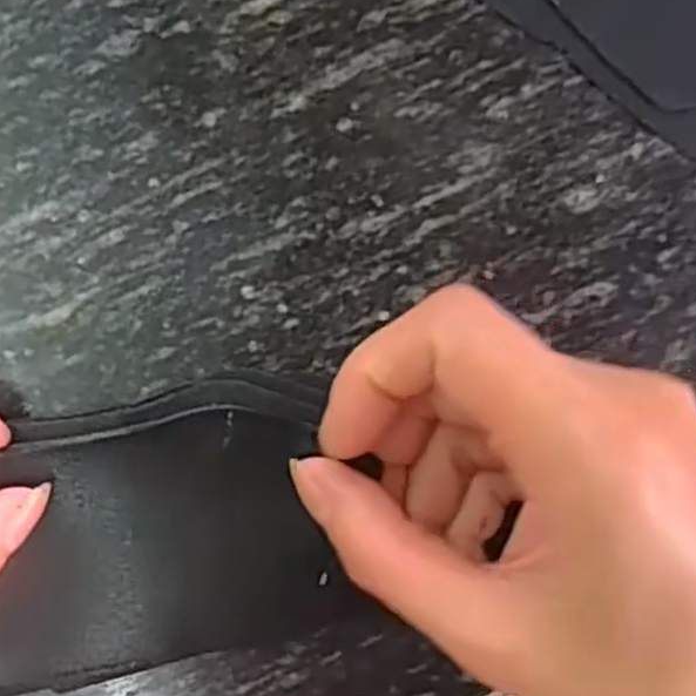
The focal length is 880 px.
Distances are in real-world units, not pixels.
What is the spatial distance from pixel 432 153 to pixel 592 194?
0.043 metres

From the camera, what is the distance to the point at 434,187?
239mm

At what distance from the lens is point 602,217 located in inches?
9.69

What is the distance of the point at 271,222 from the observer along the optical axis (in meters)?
0.232

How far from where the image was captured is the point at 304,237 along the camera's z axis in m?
0.233

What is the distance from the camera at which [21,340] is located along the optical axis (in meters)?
0.219

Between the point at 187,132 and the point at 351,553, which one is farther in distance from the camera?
the point at 187,132

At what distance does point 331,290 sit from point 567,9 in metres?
0.095

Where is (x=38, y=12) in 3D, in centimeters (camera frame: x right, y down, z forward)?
(-8.2, -8.8, 22.4)

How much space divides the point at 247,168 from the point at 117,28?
50 mm

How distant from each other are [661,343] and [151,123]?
14.5 centimetres

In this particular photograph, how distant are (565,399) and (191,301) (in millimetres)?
100

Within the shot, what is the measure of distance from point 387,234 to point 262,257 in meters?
0.033

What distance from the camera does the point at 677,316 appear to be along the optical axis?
248 mm

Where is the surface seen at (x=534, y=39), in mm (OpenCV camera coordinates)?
(47, -80, 245)

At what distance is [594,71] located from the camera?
246mm

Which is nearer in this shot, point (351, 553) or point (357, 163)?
point (351, 553)

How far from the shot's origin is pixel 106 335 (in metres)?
0.223

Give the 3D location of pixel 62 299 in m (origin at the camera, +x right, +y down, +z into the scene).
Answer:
(-0.075, -0.013, 0.221)

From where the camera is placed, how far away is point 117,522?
0.220m
